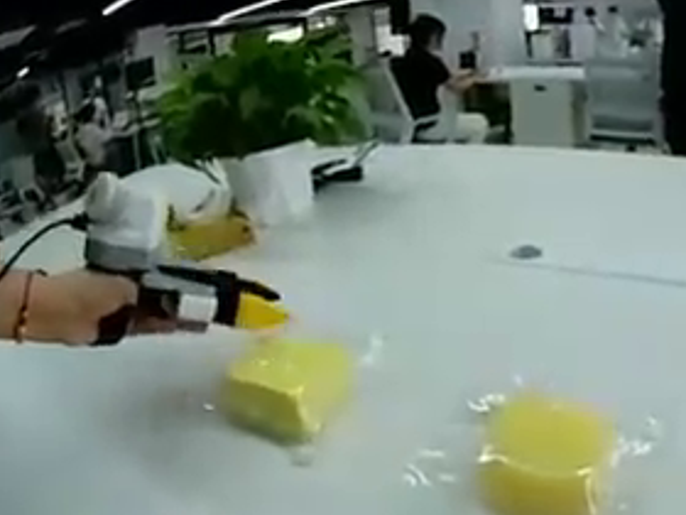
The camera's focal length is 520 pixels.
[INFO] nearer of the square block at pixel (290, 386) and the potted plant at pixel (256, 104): the square block
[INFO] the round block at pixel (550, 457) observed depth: 25.4 cm
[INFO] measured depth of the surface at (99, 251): 38.6 cm
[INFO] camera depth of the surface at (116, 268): 39.5 cm
